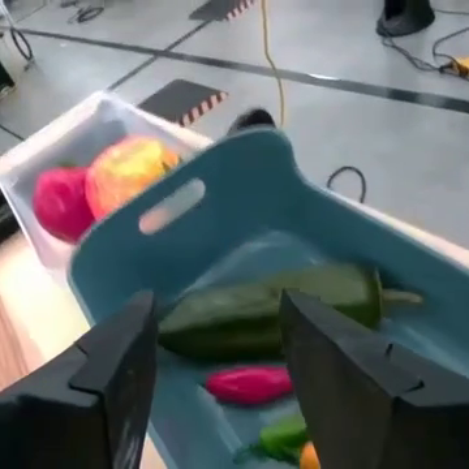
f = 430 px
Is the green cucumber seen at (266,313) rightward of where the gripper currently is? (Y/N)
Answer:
Y.
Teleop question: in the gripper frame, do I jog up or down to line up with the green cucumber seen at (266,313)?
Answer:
down
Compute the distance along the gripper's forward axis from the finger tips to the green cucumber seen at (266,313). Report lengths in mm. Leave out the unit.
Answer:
96
